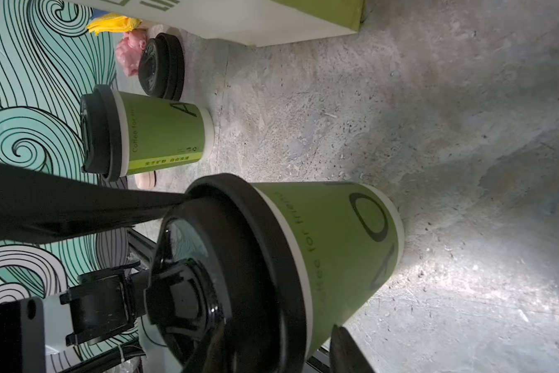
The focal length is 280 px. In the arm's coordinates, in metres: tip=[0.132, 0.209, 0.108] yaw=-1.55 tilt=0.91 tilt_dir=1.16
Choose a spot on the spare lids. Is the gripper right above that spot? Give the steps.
Spare lids: at (162, 66)
Where the gripper would land: (273, 342)
Gap right in the picture ≈ -0.314 m
Gap up in the picture ≈ 0.156 m
Picture right, in the arm's axes = (cos(yaw), sin(yaw)) = (cos(-1.55), sin(-1.55)) = (0.021, -1.000)
Picture up, in the arm's axes = (-sin(yaw), cos(yaw)) = (1.000, 0.021)
Move = gap right × picture right + gap up × picture up = -0.314 × (0.021, -1.000) + 0.156 × (1.000, 0.021) = (0.149, 0.317) m
Goal = tip + move = (0.132, 0.209) + (0.149, 0.317) = (0.281, 0.526) m
Length of the move = √(0.149² + 0.317²) = 0.350 m
Lined up (within 0.02 m)? 0.350 ≥ 0.02, so no
